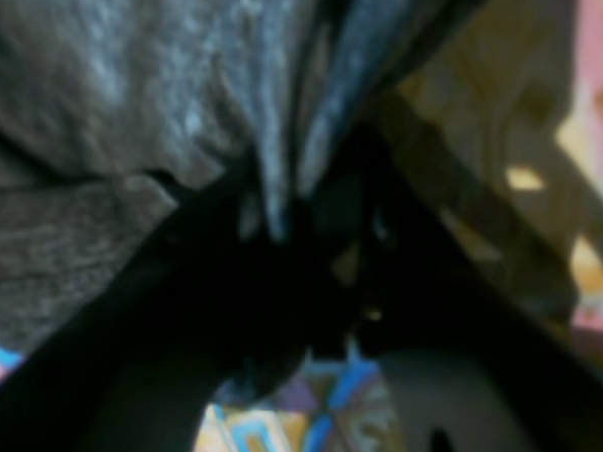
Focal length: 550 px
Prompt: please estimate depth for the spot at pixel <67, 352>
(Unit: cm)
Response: 6.3 cm

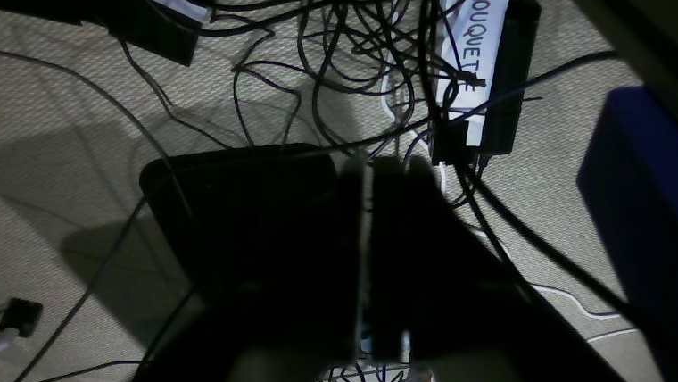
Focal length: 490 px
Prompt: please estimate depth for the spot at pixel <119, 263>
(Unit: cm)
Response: 106.7 cm

